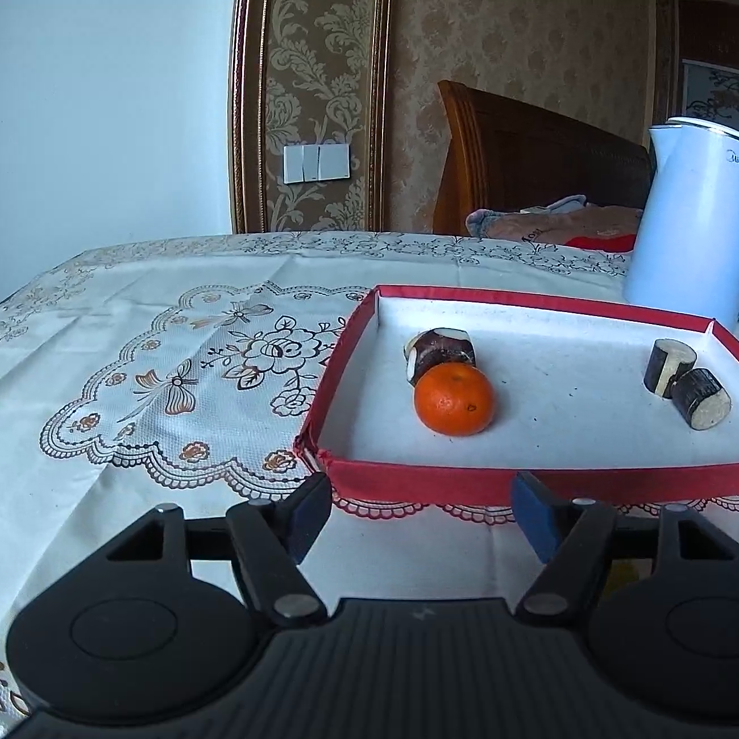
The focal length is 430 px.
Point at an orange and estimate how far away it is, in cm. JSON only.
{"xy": [453, 396], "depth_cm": 22.0}
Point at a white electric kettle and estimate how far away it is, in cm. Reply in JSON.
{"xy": [693, 262], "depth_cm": 36.9}
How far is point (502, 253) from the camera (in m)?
0.57
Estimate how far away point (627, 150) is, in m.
1.90
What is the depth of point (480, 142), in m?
1.13
